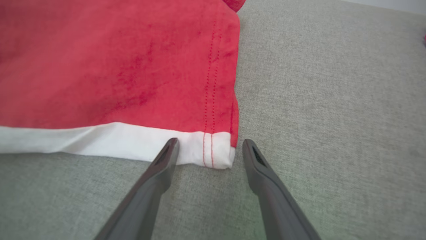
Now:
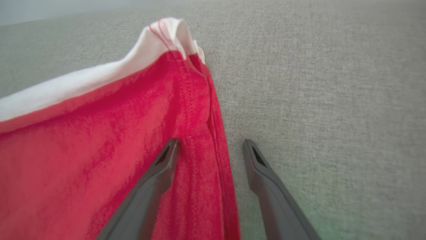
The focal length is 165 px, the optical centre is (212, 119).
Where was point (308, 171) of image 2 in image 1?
[319, 11]
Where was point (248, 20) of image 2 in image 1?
out of view
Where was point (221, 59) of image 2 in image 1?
out of view
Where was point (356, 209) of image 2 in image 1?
[343, 20]
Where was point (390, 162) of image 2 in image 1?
[352, 13]
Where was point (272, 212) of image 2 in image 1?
on the gripper
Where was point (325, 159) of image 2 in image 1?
[325, 9]
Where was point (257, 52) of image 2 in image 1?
out of view
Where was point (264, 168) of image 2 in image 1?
on the gripper
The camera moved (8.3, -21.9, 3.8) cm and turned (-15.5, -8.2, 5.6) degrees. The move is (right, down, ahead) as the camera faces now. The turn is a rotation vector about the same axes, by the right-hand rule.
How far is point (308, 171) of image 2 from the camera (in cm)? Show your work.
In image 1: (319, 11)
Lens distortion: too large to triangulate
Estimated depth ≈ 9.3 cm
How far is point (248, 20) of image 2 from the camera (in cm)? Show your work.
In image 1: out of view, so can't triangulate
Estimated depth ≈ 14.8 cm
